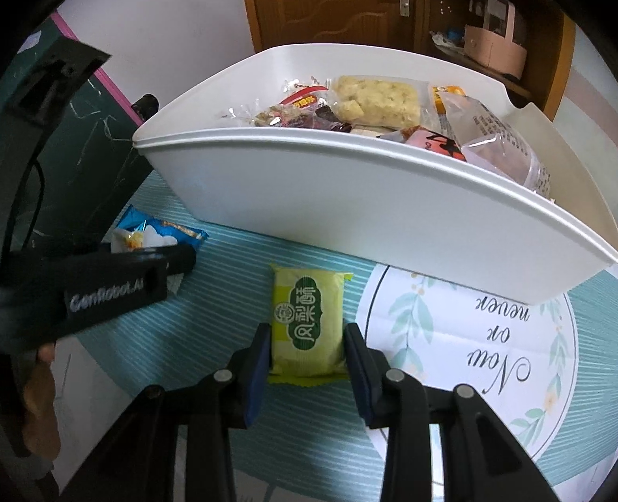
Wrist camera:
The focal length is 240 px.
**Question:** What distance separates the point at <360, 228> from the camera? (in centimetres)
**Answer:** About 11.9cm.

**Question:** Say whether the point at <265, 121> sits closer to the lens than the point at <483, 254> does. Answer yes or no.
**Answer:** No.

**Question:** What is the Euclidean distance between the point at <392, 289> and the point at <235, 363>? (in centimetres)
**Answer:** About 9.7cm.

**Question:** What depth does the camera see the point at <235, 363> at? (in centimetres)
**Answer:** About 8.3cm.

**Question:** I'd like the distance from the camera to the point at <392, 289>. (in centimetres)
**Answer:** About 13.7cm.

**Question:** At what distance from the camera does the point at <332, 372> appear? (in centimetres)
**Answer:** About 10.1cm.

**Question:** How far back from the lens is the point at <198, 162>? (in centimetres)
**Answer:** About 10.9cm.

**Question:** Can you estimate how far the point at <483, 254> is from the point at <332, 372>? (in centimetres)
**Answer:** About 9.3cm.

